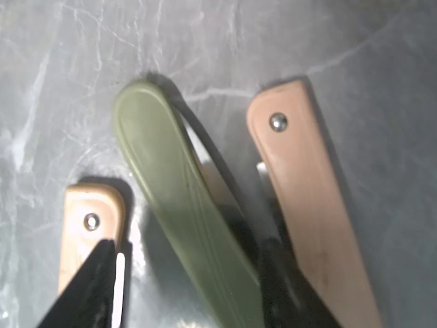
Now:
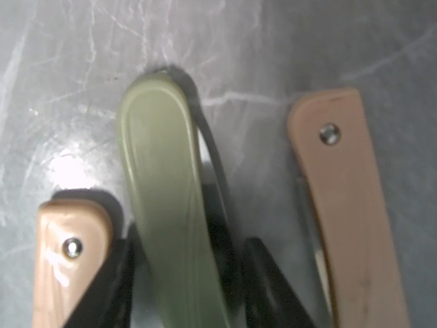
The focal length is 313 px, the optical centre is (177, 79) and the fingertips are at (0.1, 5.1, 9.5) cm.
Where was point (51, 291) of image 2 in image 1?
[73, 257]
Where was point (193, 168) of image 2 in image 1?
[180, 152]
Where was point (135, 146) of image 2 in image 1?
[130, 139]
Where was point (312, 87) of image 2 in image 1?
[282, 79]
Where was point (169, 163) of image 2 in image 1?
[160, 152]
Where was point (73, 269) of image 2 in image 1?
[91, 239]
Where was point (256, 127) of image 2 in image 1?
[235, 117]
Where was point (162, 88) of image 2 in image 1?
[145, 90]
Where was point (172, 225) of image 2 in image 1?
[165, 200]
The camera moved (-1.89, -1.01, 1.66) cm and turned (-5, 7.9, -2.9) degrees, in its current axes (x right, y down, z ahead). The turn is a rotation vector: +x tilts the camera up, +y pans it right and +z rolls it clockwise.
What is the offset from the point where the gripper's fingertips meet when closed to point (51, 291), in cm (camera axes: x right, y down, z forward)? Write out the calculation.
In image 1: (73, 257)
Lens distortion: small
With the camera's turn undone = (73, 257) rotated by (5, -7.9, 2.9) degrees = (20, 225)
Parallax in y = 225 - 291 = -66 px
Pixels from centre = 225 - 79 = 146 px
Depth = (focal length * move down - pixels from centre * move ahead) / parallax = (313 * (-1.01) - 146 * 1.66) / (-66) = (-316.13 - 242.36) / (-66) = -558.49 / (-66) = 8.5 cm
Right of the camera ~ -3.4 cm
Down from the camera ~ 5.4 cm
Offset = (right, down, depth) - fingertips = (-3.4, 5.4, 8.5) - (0.1, 5.1, 9.5) = (-3.5, 0.3, -1.0) cm
Would the fingertips close on that exact spot? maybe
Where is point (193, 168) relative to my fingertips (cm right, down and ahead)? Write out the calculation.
In image 1: (180, 152)
Lens distortion: small
With the camera's turn undone = (180, 152) rotated by (5, -7.9, 2.9) degrees = (134, 123)
Parallax in x = 134 - 193 = -59 px
Pixels from centre = 134 - 177 = -43 px
Depth = (focal length * move right - pixels from centre * move ahead) / parallax = (313 * (-1.89) - (-43) * 1.66) / (-59) = (-591.57 - (-71.38)) / (-59) = -520.19 / (-59) = 8.8 cm
Right of the camera = (x - centre x) * depth / focal length = (193 - 177) * 8.8 / 313 = 0.4 cm
Down from the camera = (y - centre y) * depth / focal length = (168 - 79) * 8.8 / 313 = 2.5 cm
Offset = (right, down, depth) - fingertips = (0.4, 2.5, 8.8) - (0.1, 5.1, 9.5) = (0.3, -2.6, -0.7) cm
Would the fingertips close on that exact spot? no
